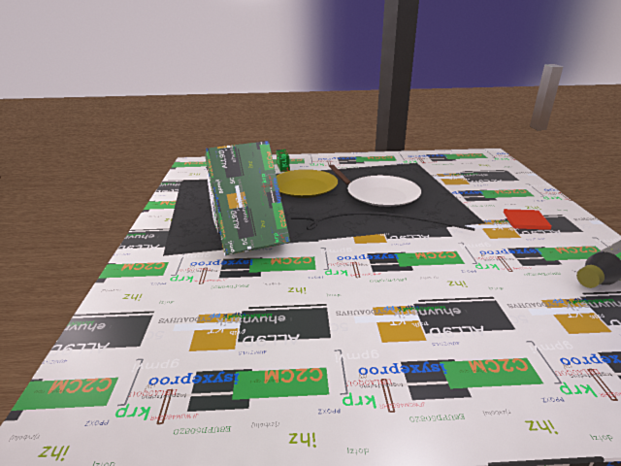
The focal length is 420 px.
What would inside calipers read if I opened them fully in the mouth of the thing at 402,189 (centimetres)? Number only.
14.4
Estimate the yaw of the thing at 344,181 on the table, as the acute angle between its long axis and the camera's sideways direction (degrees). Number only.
73
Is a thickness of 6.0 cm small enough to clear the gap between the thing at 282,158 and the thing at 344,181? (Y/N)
Y
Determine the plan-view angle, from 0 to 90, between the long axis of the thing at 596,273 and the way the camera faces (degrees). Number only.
58
